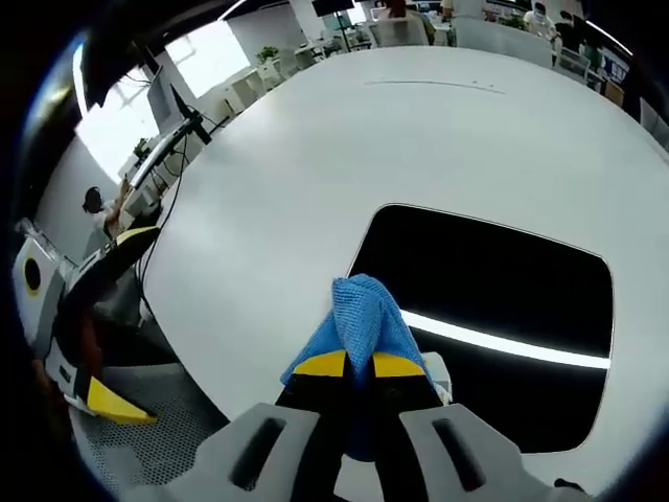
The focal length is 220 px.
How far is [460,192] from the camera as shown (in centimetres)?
17.4

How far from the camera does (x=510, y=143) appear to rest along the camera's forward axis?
0.618 ft

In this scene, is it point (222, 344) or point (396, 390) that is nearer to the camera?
point (396, 390)

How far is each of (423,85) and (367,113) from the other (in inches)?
6.63

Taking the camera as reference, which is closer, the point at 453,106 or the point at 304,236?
the point at 304,236

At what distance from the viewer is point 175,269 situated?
0.254 m

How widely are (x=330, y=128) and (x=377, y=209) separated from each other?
19.7 centimetres

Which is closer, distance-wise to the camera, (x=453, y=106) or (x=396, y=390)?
(x=396, y=390)

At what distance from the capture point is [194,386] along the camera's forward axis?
0.153 metres

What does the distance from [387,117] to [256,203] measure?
220mm

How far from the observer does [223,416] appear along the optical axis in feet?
0.432

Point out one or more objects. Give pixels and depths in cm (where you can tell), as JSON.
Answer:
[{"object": "white table", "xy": [314, 146], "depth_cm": 28.1}, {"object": "dark rectangular mirror", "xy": [491, 303]}, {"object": "blue cleaning cloth", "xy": [361, 315], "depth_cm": 10.3}]

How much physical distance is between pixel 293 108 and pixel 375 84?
19.5 cm

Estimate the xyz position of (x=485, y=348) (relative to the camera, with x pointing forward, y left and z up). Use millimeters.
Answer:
(107, -87, -59)

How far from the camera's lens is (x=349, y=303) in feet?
0.353

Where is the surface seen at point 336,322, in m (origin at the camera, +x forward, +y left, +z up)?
(0.109, 0.005, -0.035)

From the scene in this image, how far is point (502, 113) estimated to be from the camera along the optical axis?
0.223 meters

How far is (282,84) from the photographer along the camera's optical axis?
0.672 meters
